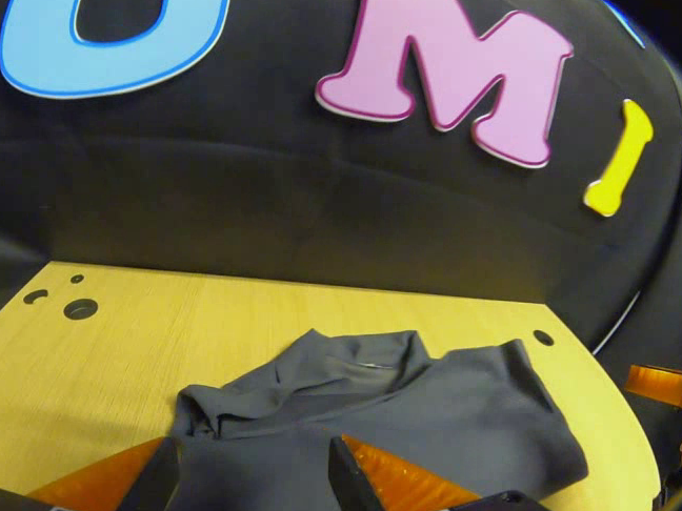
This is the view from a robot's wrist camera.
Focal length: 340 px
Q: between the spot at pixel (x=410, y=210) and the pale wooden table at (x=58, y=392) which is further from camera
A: Of the spot at pixel (x=410, y=210) and the pale wooden table at (x=58, y=392), the one sitting further away is the spot at pixel (x=410, y=210).
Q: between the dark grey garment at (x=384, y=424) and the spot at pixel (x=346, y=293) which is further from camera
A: Of the dark grey garment at (x=384, y=424) and the spot at pixel (x=346, y=293), the one sitting further away is the spot at pixel (x=346, y=293).
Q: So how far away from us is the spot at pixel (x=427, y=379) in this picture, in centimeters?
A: The spot at pixel (x=427, y=379) sits 43.6 cm from the camera.
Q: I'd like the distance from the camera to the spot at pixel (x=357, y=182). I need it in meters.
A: The spot at pixel (x=357, y=182) lies at roughly 0.441 m from the camera.
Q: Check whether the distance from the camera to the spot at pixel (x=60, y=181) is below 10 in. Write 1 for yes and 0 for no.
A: 0
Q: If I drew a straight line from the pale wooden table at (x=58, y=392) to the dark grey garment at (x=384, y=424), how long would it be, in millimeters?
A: Going straight from the pale wooden table at (x=58, y=392) to the dark grey garment at (x=384, y=424) covers 386 mm.
